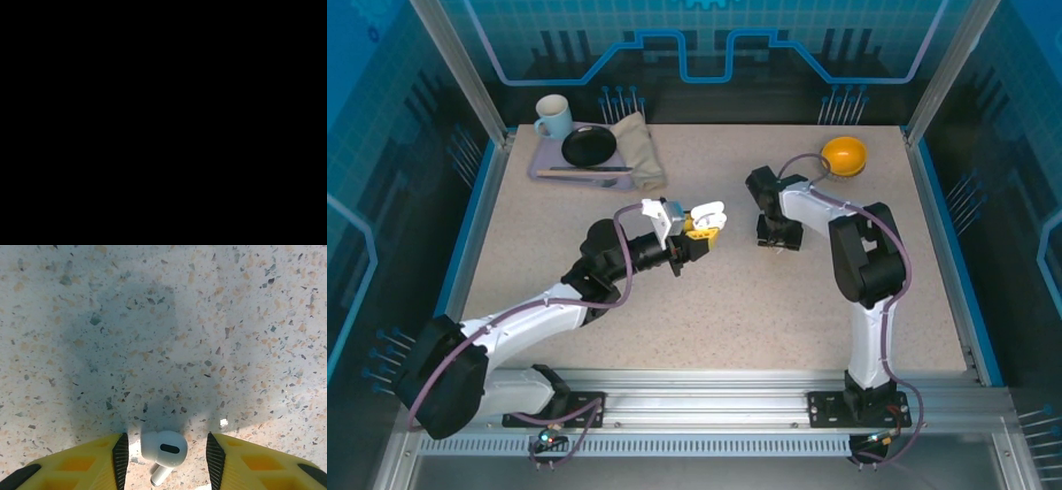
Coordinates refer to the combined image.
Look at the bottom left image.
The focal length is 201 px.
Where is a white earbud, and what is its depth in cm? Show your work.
Location: (163, 446)
Edge pixels: (149, 460), (187, 447)
Size in the image = sqrt((187 - 149)^2 + (460 - 447)^2) = 40 px
Real size ≈ 1.8 cm
Depth = focal length * real size / size in the image = 201 * 1.8 / 40 = 9.0 cm
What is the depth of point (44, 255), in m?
0.07
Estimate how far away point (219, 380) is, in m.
0.09
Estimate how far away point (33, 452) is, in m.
0.09
